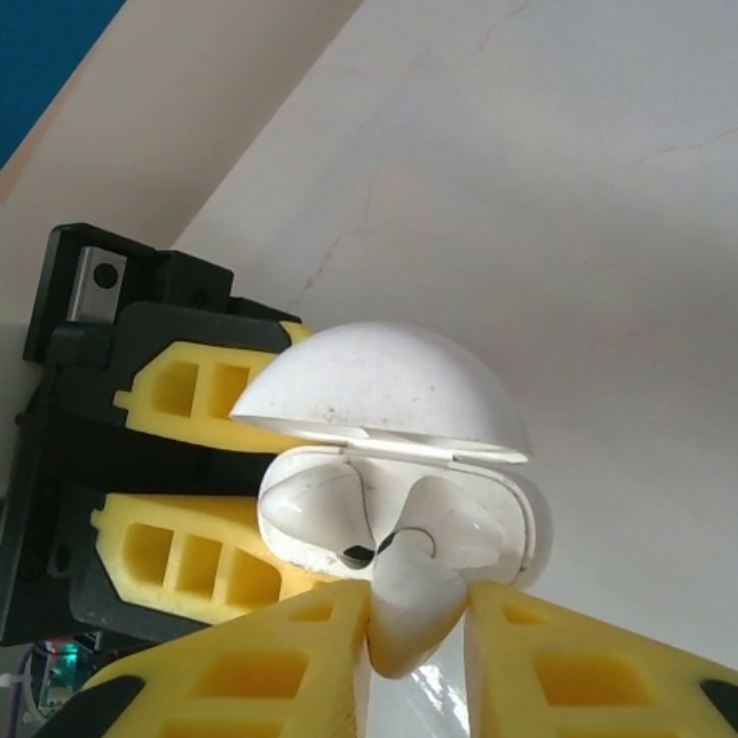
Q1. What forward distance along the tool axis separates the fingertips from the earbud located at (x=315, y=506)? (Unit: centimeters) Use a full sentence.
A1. Moving straight along its axis, the tool tip reaches the level of the earbud located at (x=315, y=506) after 0.7 centimeters.

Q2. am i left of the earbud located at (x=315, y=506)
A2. No.

